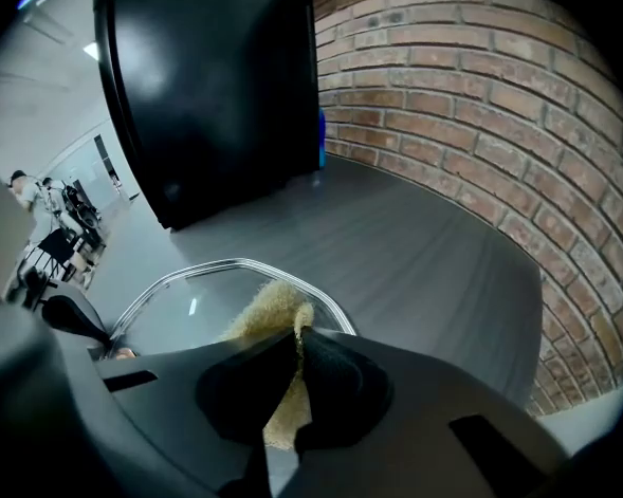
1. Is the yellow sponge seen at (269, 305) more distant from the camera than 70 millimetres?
yes
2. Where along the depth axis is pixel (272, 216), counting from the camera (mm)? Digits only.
280
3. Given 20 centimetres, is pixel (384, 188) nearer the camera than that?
no
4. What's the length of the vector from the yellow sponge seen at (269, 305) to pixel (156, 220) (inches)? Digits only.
17.0
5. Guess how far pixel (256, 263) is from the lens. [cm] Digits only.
19.5
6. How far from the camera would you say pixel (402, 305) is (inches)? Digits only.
6.1
